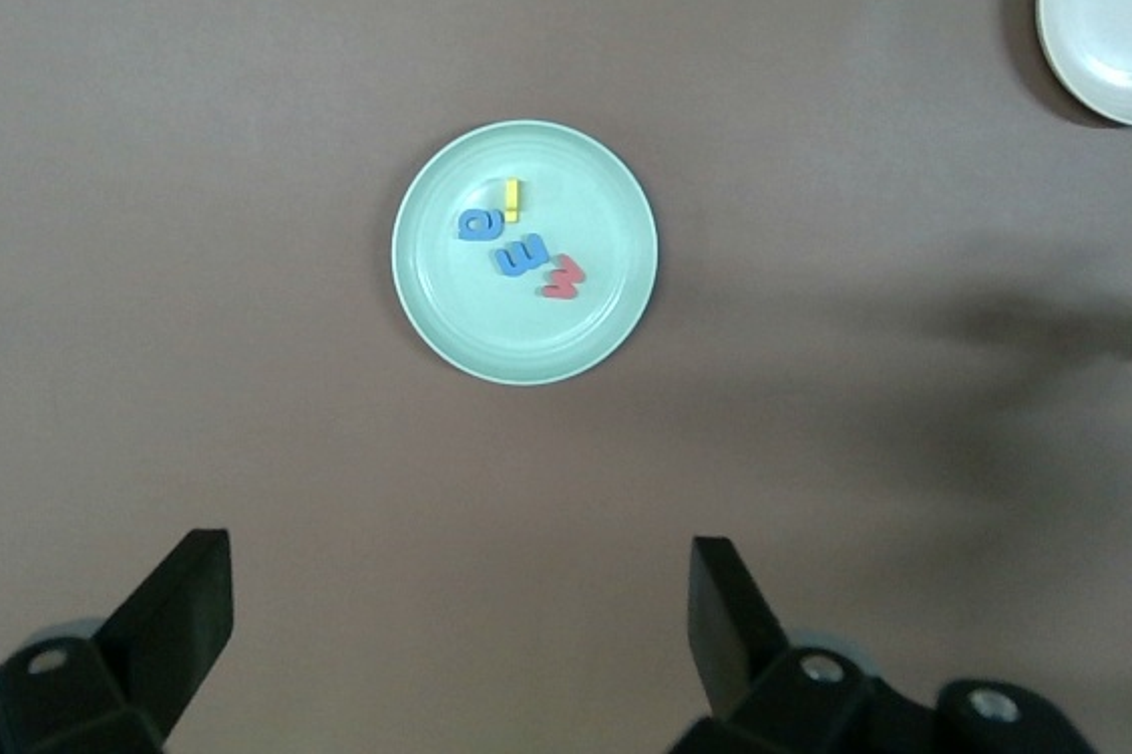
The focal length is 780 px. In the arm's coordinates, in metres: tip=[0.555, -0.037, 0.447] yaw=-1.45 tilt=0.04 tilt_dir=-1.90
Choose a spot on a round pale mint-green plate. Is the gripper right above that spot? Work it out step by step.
Round pale mint-green plate: pixel (485, 320)
Where the gripper would land: (477, 299)
Gap right in the picture ≈ 0.005 m
Gap up in the picture ≈ -0.017 m
Picture right, in the arm's axes = (cos(yaw), sin(yaw)) = (cos(-1.45), sin(-1.45)) = (0.121, -0.993)
Picture up, in the arm's axes = (-sin(yaw), cos(yaw)) = (0.993, 0.121)
Move = gap right × picture right + gap up × picture up = 0.005 × (0.121, -0.993) + (-0.017) × (0.993, 0.121) = (-0.016, -0.007) m
New position = tip + move = (0.555, -0.037) + (-0.016, -0.007) = (0.539, -0.044) m
Distance to move = √((-0.016)² + (-0.007)²) = 0.017 m
Lined up (within 0.02 m)? 0.017 < 0.02, so yes
